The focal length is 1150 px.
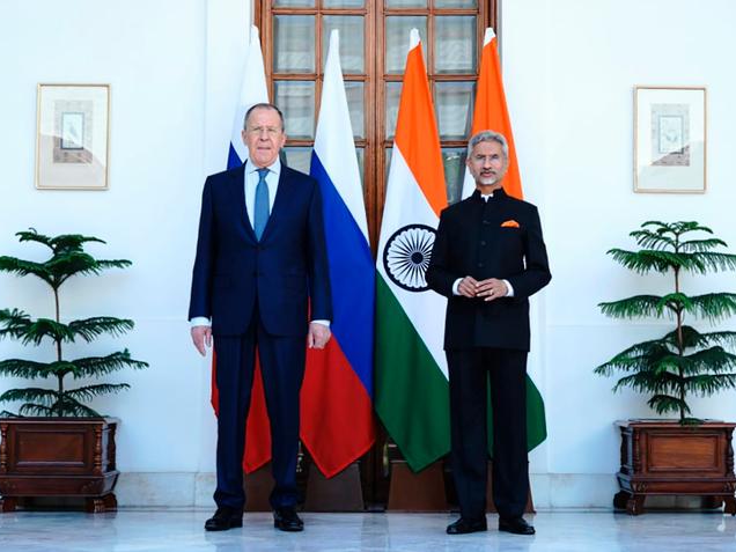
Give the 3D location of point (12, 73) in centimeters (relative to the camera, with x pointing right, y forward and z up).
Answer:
(-173, 558, 99)

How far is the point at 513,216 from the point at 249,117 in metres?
1.09

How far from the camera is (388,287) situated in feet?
17.0

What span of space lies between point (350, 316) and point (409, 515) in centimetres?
92

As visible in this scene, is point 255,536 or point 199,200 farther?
point 199,200

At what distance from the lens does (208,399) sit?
543 centimetres

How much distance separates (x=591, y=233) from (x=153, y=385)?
7.31 ft

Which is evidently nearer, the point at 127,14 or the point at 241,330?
the point at 241,330

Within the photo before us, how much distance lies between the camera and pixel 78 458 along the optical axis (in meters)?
5.03

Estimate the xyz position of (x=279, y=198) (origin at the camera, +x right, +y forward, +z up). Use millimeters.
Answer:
(-345, 4468, 302)

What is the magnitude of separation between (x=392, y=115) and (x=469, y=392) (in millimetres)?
1863

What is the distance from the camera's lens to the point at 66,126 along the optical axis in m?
5.56

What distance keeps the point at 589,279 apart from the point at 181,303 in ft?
6.45

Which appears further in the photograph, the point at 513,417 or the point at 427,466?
the point at 427,466

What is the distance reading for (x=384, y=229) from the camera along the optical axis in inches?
206

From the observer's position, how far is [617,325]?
5502 mm

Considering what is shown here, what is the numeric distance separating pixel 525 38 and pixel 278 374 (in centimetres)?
221

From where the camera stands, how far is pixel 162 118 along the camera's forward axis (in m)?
5.56

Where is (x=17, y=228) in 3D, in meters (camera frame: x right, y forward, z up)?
(-1.68, 5.52, 0.23)

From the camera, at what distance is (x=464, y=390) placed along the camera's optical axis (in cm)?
436

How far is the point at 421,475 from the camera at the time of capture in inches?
205
